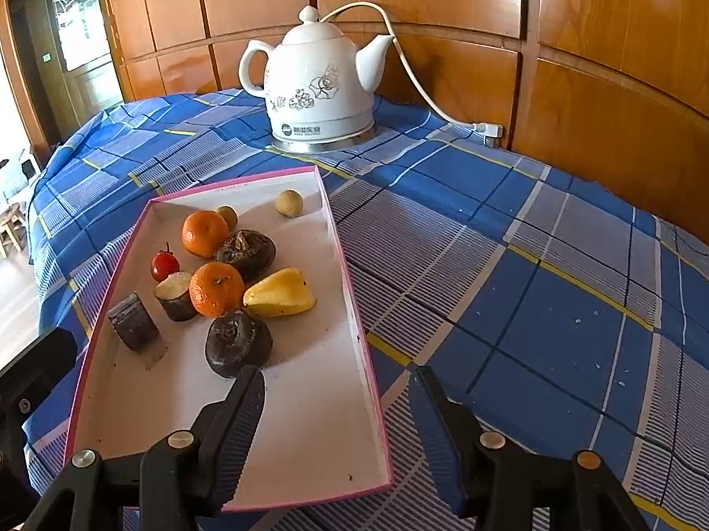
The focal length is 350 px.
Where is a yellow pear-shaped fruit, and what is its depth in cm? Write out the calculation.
Location: (281, 301)
Opposite edges: (266, 276), (287, 315)
Span in the image = √((287 − 266)² + (315 − 276)²) = 44 px
Physical span ≈ 2.9 cm
Distance = focal length × physical span / span in the image = 350 × 2.9 / 44 = 23.1 cm
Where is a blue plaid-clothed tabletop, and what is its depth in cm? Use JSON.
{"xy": [539, 282], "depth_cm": 25.1}
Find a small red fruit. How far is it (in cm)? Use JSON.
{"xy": [163, 265], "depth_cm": 25.9}
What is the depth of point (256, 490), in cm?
15.5
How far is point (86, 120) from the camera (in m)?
3.035
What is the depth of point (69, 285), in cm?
28.9
